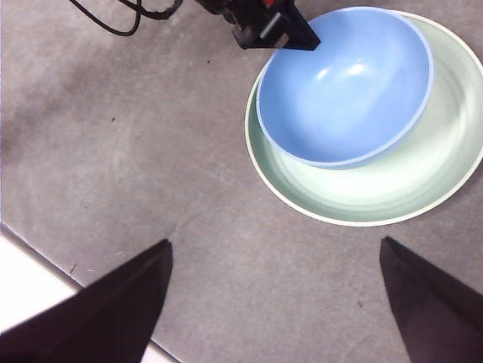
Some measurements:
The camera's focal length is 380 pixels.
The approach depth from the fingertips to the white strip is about 18.9 cm.
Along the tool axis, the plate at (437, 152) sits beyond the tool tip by 18.6 cm.
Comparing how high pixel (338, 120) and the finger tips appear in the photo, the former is higher.
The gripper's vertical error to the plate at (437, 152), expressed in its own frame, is 3.5 cm down.
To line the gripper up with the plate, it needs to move 13.1 cm right.
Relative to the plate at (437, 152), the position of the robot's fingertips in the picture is lower.
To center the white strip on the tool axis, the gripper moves 24.1 cm left and 18.2 cm down.
